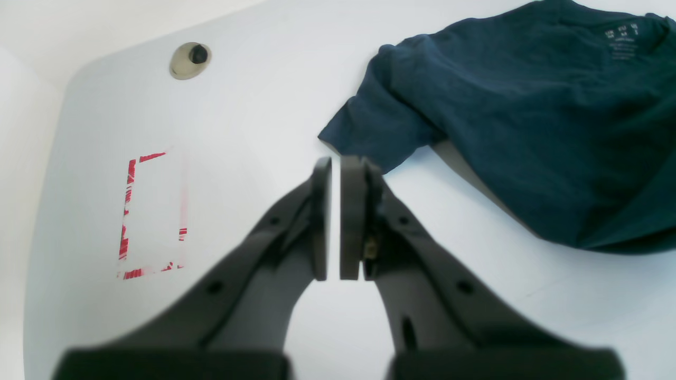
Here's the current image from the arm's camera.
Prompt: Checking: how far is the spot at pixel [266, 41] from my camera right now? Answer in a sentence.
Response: From the viewpoint of this photo, the spot at pixel [266, 41] is 16in away.

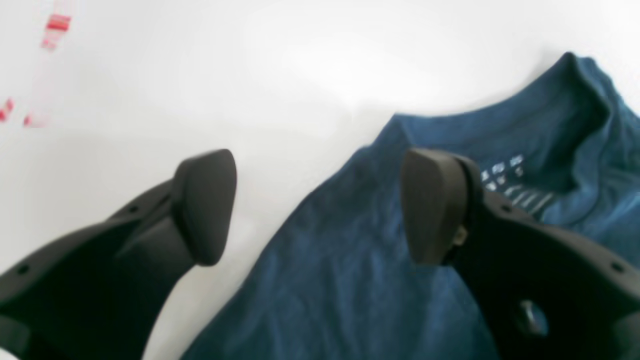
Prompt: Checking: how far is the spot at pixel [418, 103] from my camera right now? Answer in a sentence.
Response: From the viewpoint of this photo, the spot at pixel [418, 103] is 6in away.

